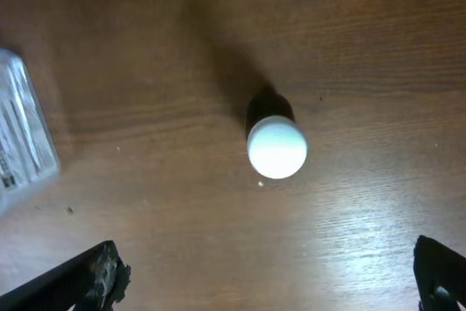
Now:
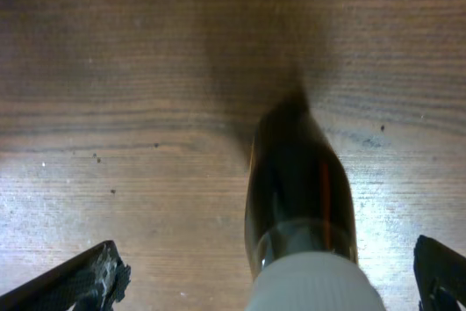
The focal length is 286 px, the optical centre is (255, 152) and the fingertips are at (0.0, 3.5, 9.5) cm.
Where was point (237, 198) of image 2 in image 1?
[241, 156]
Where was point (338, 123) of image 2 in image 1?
[294, 99]
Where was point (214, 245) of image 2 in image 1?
[230, 193]
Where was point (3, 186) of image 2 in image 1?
[92, 167]
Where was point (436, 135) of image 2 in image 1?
[355, 99]
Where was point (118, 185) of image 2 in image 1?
[165, 156]
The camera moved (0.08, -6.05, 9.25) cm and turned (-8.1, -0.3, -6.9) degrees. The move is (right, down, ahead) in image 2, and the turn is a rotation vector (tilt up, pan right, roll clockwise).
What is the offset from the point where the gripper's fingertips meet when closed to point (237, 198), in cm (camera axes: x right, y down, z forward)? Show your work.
Same point in image 1: (241, 156)
Lens distortion: small
Corrected for the turn = (241, 156) rotated by (8.1, 0.3, 6.9) degrees = (244, 114)
Disparity in y = 114 - 198 = -84 px
Pixels from centre = 114 - 152 = -38 px
Depth = (focal length · move down - pixels from centre · move ahead) / disparity = (286 · (-6.05) - (-38) · 9.25) / (-84) = (-1730.3 - (-351.5)) / (-84) = -1378.8 / (-84) = 16.4 cm
Right of the camera = (x - centre x) · depth / focal length = (237 - 255) · 16.4 / 286 = -1.0 cm
Down from the camera = (y - centre y) · depth / focal length = (198 - 152) · 16.4 / 286 = 2.6 cm
From the fingertips = (right, down, depth) - fingertips = (-1.0, 2.6, 16.4) - (0.0, 3.5, 9.5) = (-1.0, -0.9, 6.9) cm
Would the fingertips close on that exact spot? no
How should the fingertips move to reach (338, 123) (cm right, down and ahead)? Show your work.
Same point in image 1: (294, 99)
Lens distortion: small
Corrected for the turn = (294, 99) rotated by (8.1, 0.3, 6.9) degrees = (306, 61)
Disparity in y = 61 - 123 = -62 px
Pixels from centre = 61 - 152 = -91 px
Depth = (focal length · move down - pixels from centre · move ahead) / disparity = (286 · (-6.05) - (-91) · 9.25) / (-62) = (-1730.3 - (-841.75)) / (-62) = -888.55 / (-62) = 14.3 cm
Right of the camera = (x - centre x) · depth / focal length = (338 - 255) · 14.3 / 286 = 4.2 cm
Down from the camera = (y - centre y) · depth / focal length = (123 - 152) · 14.3 / 286 = -1.5 cm
From the fingertips = (right, down, depth) - fingertips = (4.2, -1.5, 14.3) - (0.0, 3.5, 9.5) = (4.2, -5.0, 4.8) cm
Would the fingertips close on that exact spot? no
